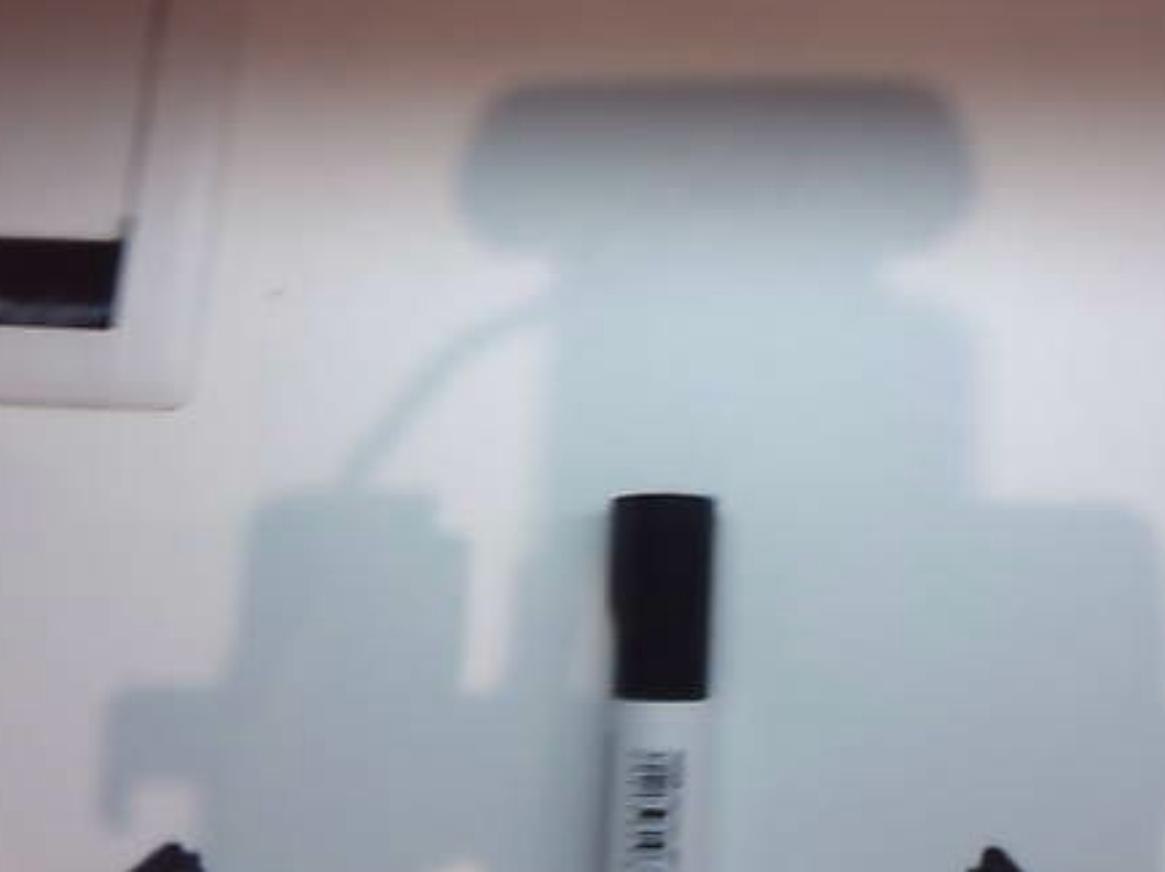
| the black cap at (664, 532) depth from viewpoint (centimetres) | 18.5 |
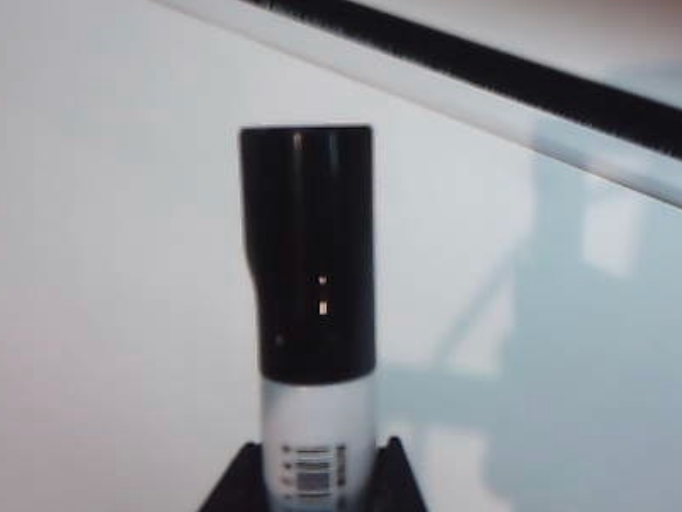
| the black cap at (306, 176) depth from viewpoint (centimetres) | 8.8 |
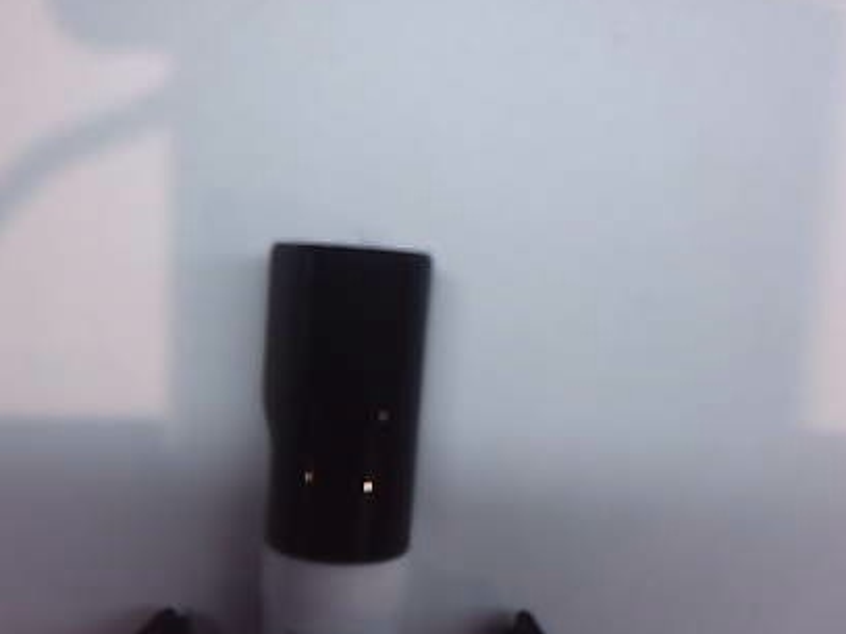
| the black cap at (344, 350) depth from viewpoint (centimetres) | 8.8 |
